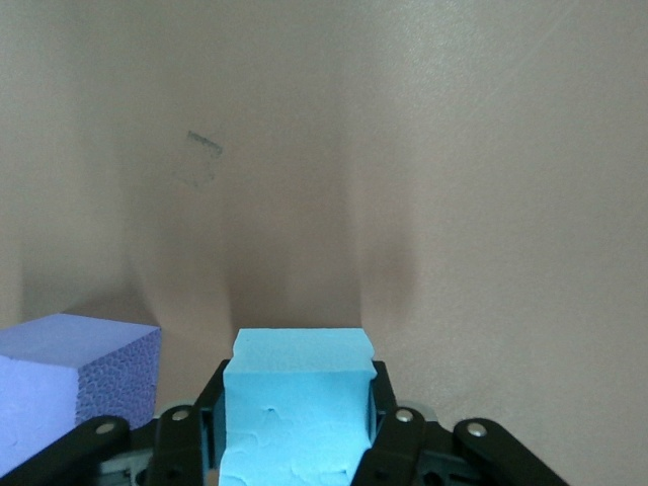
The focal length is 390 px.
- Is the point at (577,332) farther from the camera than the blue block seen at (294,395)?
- Yes.
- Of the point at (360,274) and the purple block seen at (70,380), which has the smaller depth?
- The purple block seen at (70,380).
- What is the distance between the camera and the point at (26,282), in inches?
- ~8 in.
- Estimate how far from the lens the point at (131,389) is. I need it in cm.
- ~18 cm.
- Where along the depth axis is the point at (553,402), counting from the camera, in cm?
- ~19 cm.
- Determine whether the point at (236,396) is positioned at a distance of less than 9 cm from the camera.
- No.
